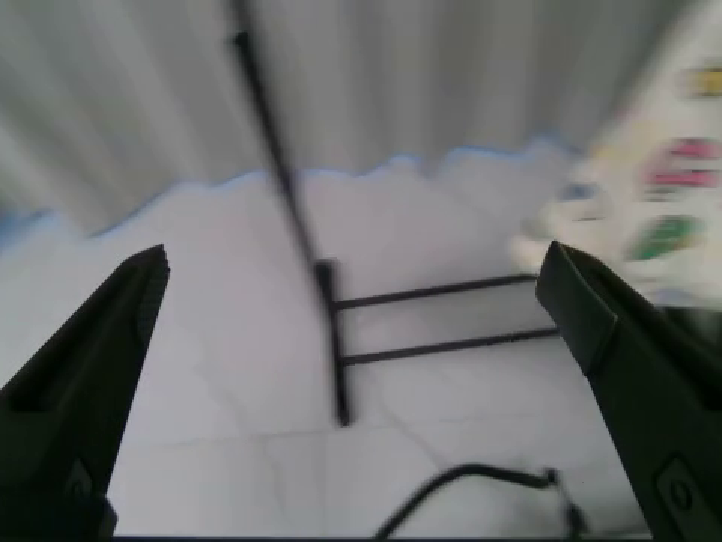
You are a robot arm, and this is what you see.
camera depth of pixel [483, 110] ... 1.33 metres.
viewer distance to pixel [390, 205] ... 1.30 metres.
point-to-point distance pixel [468, 107]–pixel [441, 217] ... 0.31 metres.
